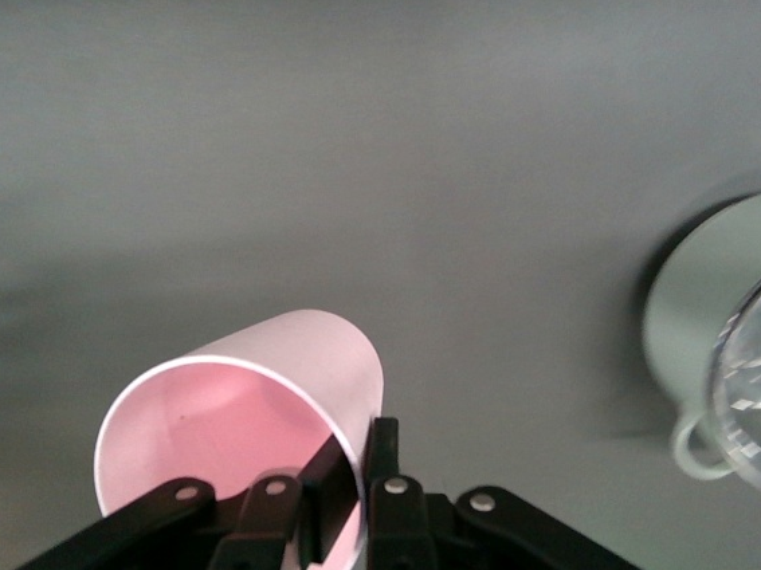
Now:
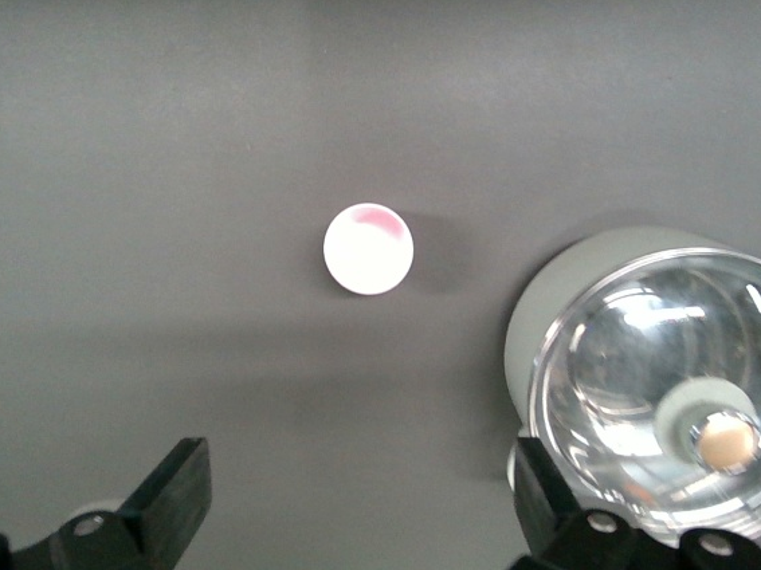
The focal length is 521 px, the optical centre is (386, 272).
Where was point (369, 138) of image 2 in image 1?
[501, 116]
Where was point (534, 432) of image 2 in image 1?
[709, 408]
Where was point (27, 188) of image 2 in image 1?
[129, 200]
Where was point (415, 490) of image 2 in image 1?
[547, 454]
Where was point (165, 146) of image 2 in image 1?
[278, 143]
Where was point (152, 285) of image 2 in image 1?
[274, 288]
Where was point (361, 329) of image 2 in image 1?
[494, 311]
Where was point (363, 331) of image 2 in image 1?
[495, 313]
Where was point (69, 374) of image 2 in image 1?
hidden
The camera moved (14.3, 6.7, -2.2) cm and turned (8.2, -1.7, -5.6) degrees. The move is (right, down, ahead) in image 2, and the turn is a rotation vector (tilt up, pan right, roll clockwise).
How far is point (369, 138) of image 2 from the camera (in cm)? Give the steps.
Same point in image 1: (501, 116)
Lens distortion: small
With the camera's turn undone = (501, 116) rotated by (-8.2, 1.7, 5.6) degrees = (524, 206)
Parallax in x = 524 - 369 = 155 px
Pixels from centre = 524 - 386 = 138 px
Depth = (focal length × move right - pixels from centre × move ahead) / parallax = (521 × 14.3 - 138 × (-2.2)) / 155 = (7450.3 - (-303.6)) / 155 = 7753.9 / 155 = 50.0 cm
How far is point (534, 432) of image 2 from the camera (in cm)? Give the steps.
Same point in image 1: (709, 408)
Lens distortion: small
With the camera's turn undone = (709, 408) rotated by (-8.2, 1.7, 5.6) degrees = (730, 530)
Parallax in x = 730 - 534 = 196 px
Pixels from centre = 730 - 386 = 344 px
Depth = (focal length × move right - pixels from centre × move ahead) / parallax = (521 × 14.3 - 344 × (-2.2)) / 196 = (7450.3 - (-756.8)) / 196 = 8207.1 / 196 = 41.9 cm
